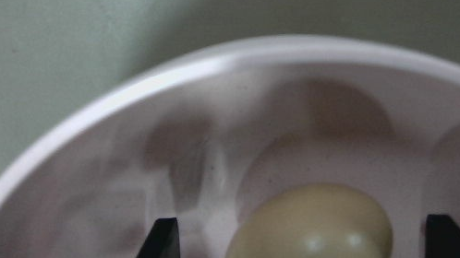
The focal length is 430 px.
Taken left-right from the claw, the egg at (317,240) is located 0.3 cm right.
